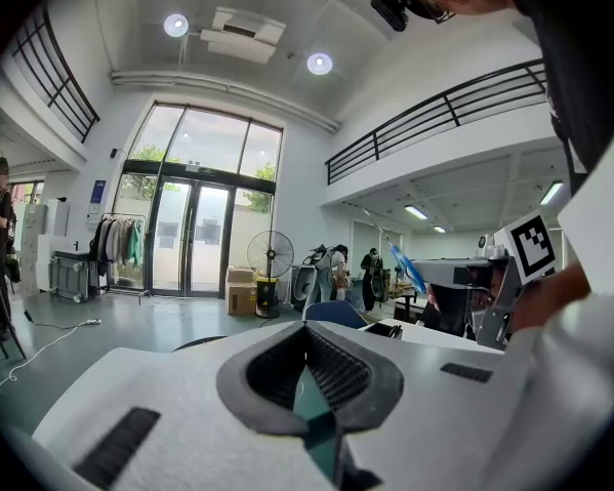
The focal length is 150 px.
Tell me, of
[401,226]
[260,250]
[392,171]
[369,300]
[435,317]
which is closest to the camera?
[435,317]

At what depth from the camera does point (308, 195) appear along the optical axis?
4.016m

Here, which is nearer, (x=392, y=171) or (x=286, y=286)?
(x=392, y=171)

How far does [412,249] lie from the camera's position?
6028mm

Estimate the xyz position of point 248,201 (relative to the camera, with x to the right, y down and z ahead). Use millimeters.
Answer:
(-1384, -1050, 3460)

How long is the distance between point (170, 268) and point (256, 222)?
216.0 centimetres

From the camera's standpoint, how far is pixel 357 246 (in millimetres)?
4895

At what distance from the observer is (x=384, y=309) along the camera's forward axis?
12.431ft

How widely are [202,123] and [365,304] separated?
623.6 centimetres

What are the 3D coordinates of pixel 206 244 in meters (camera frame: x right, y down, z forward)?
(-2.150, -0.020, 2.965)

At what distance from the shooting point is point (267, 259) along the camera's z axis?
2.952m

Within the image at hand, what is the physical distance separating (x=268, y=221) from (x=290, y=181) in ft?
3.873

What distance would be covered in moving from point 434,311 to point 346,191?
112.57 inches

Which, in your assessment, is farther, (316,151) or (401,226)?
(401,226)

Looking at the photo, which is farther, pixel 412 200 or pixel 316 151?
pixel 316 151

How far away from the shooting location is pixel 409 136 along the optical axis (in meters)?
2.170

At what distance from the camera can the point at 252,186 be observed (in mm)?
3458

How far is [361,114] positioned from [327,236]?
11.342ft

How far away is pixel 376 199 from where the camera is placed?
3947 mm

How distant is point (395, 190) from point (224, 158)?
4.069 meters

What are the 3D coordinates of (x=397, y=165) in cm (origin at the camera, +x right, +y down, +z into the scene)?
(154.6, -136.4, 226.3)

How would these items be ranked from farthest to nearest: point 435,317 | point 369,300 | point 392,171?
point 369,300
point 392,171
point 435,317

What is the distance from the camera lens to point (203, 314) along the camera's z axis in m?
2.190
